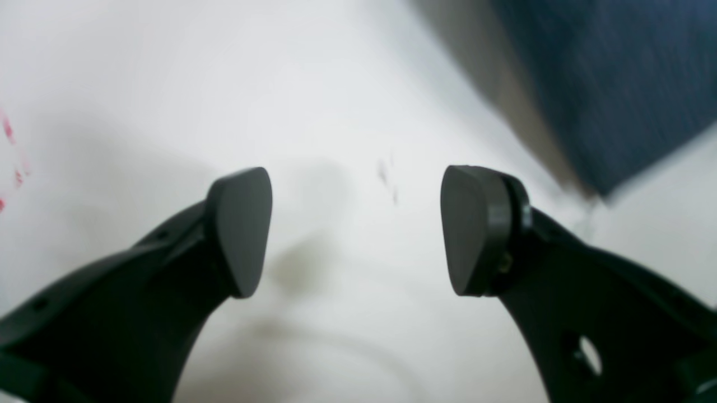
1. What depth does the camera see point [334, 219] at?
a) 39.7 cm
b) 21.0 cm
b
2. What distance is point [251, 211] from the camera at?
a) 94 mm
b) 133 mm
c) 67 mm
a
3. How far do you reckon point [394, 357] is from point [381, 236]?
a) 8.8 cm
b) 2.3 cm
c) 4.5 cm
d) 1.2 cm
a
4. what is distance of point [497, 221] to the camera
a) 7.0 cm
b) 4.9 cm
a
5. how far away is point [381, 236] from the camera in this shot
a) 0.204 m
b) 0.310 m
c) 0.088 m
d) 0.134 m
a
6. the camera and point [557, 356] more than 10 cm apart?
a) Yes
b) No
b
